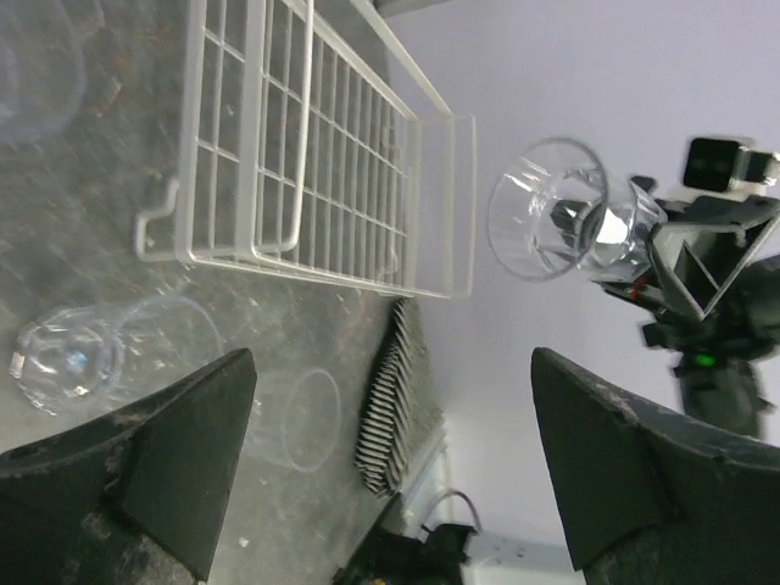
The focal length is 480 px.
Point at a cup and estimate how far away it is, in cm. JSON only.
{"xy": [564, 213], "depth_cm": 28.1}
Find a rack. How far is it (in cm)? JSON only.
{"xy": [283, 204], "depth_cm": 49.9}
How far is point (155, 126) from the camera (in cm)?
35.9
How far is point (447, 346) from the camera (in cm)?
89.6
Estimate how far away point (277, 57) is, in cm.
49.2
